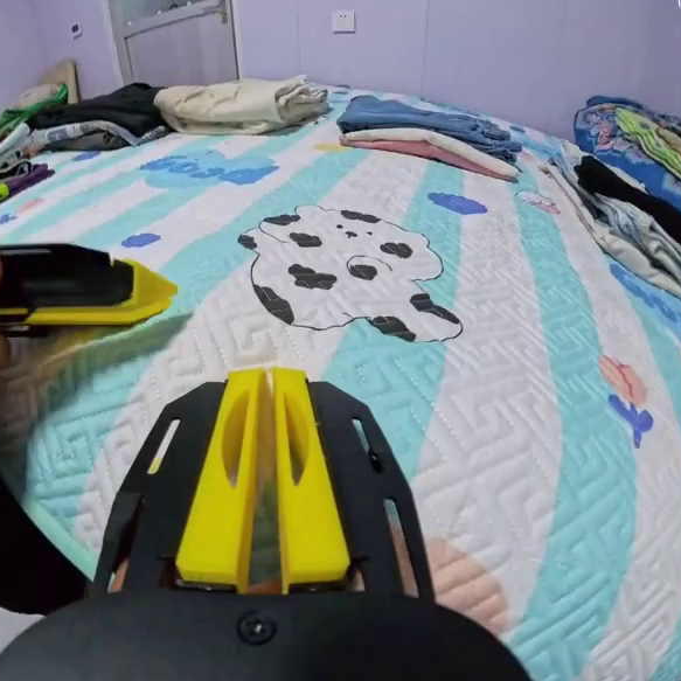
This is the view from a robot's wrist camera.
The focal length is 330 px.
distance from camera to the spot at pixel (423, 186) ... 0.413 meters.
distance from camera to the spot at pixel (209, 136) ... 0.563 meters.
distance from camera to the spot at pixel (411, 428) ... 0.156 meters.
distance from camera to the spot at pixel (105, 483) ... 0.112 meters.
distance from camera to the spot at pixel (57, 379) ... 0.139 meters.
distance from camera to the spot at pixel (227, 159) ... 0.443 meters.
